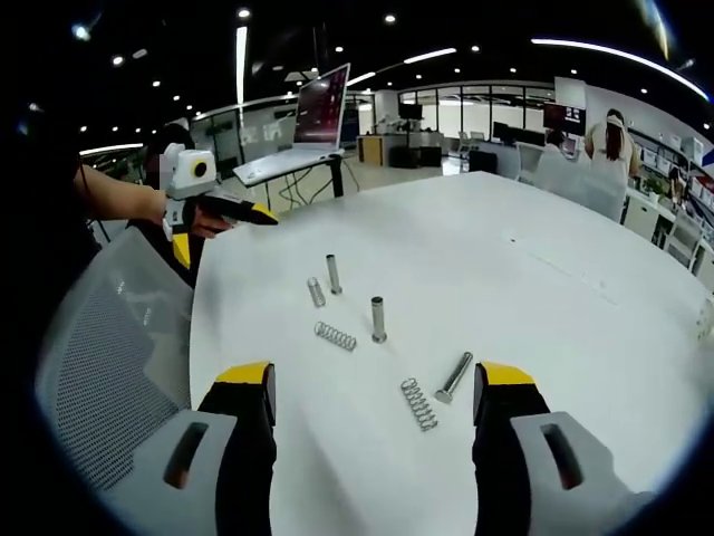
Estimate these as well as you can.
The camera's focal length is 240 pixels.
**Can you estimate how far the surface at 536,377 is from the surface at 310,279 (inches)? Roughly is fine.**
12 inches

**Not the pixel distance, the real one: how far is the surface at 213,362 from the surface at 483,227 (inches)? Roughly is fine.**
22 inches

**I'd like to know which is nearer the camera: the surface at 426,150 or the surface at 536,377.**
the surface at 536,377

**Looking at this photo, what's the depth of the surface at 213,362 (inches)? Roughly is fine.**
9 inches

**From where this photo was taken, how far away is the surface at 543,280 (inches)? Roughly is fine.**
12 inches

